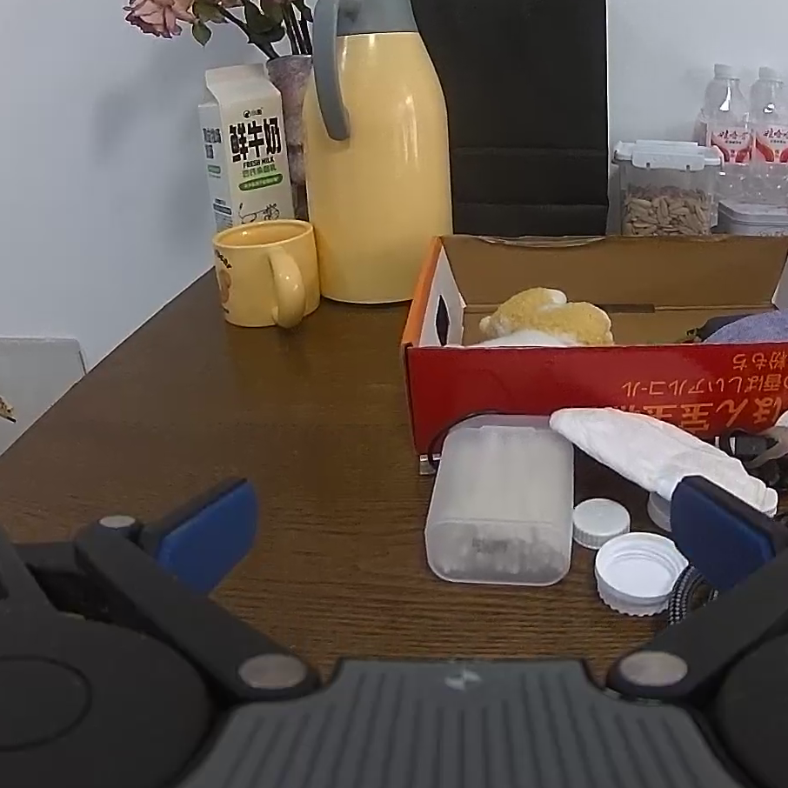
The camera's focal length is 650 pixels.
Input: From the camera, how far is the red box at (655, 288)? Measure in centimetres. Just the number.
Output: 56.1
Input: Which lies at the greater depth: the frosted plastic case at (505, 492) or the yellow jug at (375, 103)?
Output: yellow jug
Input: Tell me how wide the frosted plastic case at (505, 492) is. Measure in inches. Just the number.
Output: 2.4
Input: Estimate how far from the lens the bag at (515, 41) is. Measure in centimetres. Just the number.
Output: 64.6
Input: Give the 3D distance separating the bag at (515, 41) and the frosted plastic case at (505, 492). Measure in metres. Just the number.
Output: 0.524
